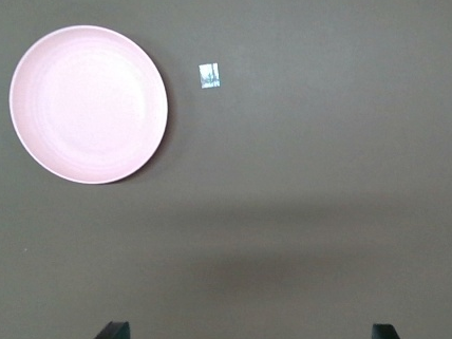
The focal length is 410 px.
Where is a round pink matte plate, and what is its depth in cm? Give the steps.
Location: (88, 96)
Edge pixels: (88, 25), (88, 183)
Span in the image = 183 - 25 = 158 px
True span ≈ 20.0 cm
Depth = focal length × true span / span in the image = 410 × 20.0 / 158 = 51.9 cm
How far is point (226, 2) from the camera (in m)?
0.53
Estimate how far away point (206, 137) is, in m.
0.55
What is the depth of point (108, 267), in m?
0.57
